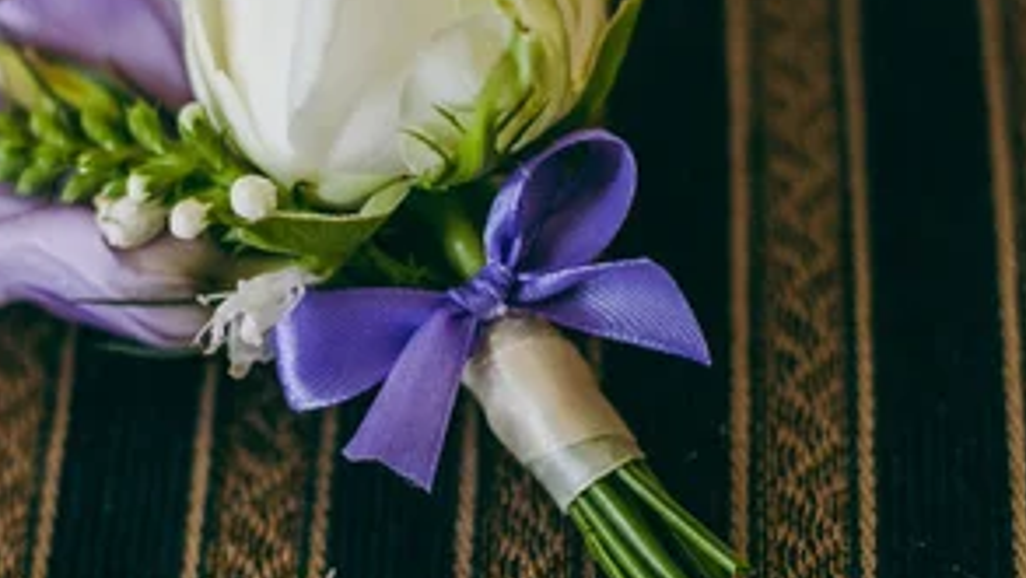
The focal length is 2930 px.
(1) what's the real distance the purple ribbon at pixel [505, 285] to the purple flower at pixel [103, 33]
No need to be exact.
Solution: That's roughly 0.06 metres.
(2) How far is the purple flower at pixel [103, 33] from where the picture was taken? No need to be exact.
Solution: Somewhere near 0.35 metres.
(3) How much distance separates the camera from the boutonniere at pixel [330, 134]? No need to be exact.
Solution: 0.32 metres or so.
